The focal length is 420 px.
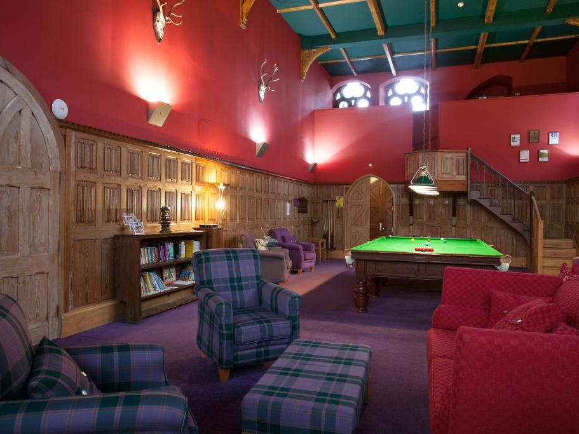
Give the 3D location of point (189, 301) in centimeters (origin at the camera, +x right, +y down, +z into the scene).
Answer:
(-151, 127, 627)

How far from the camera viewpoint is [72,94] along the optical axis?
4.61 m

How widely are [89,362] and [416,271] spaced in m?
4.32

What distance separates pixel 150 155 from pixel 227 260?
8.45ft

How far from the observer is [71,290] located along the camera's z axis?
4.63 metres

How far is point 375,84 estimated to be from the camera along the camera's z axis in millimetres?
13934

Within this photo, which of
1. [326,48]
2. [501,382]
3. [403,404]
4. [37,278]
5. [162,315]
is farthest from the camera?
[326,48]

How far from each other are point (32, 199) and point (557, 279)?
473 cm

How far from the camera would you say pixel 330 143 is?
13200mm

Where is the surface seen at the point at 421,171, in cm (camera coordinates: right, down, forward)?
(203, -69, 645)

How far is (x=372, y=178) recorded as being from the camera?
596 inches

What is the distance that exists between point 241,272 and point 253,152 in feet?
17.9

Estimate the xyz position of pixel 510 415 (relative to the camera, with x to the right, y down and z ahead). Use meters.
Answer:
(0.86, 0.77, 1.64)

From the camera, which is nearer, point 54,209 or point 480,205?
point 54,209

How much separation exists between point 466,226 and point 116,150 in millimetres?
9794

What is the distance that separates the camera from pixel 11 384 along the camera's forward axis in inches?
62.0

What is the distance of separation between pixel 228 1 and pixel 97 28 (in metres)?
3.61

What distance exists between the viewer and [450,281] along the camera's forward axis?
3459 mm

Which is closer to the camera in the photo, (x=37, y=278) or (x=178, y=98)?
(x=37, y=278)

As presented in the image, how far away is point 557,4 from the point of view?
383 inches

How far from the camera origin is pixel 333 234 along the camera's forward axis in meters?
12.9

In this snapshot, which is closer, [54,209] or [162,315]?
[54,209]

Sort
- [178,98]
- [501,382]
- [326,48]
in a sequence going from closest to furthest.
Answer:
[501,382] → [178,98] → [326,48]
